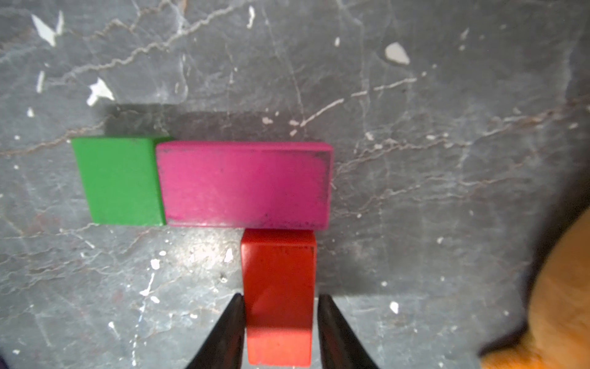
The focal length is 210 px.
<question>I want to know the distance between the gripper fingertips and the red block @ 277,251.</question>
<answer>approx. 3.5 centimetres</answer>
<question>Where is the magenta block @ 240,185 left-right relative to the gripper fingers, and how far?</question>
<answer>left: 1.6 centimetres</answer>
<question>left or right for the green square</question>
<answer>left</answer>
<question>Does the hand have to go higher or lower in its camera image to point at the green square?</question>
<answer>up</answer>
